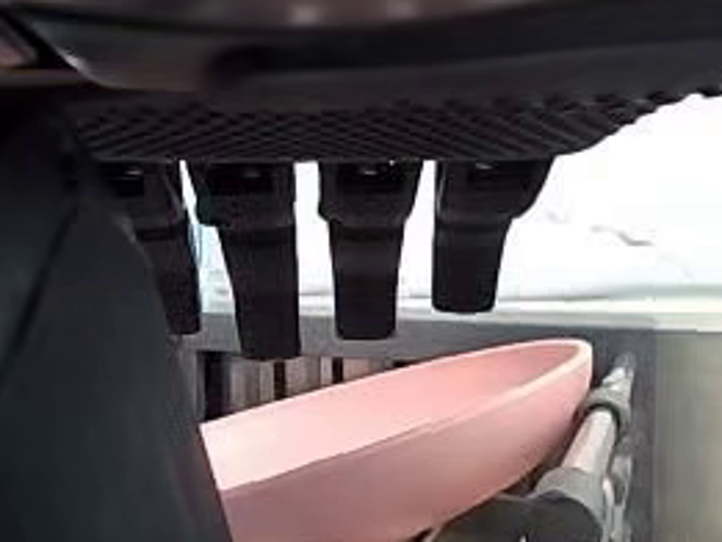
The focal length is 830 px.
**Estimate the distance between the camera and point (568, 92).
1) 0.5 in 2) 2.7 in 3) 0.9 in 4) 1.6 in**
2

**Which of point (92, 463) or point (374, 153) is the shorter distance from the camera?
1) point (92, 463) 2) point (374, 153)**
1

**From where this photo was taken, how far away is point (253, 319)?
1) 2.9 in 2) 4.4 in 3) 6.6 in**
3

**Which of the two, point (255, 344) or point (524, 106), is further from the camera?
1) point (524, 106) 2) point (255, 344)**
2

**How far do you reckon point (374, 153) is from point (524, 106)?**
0.7 in

**How far do you reckon point (253, 319) is from point (518, 1)?
1) 4.6 in 2) 8.9 in**
1

**Tell me how far into the scene point (518, 1) sits, measured from the camera.
1) 8.4 in 2) 4.4 in 3) 2.3 in 4) 16.1 in**
3

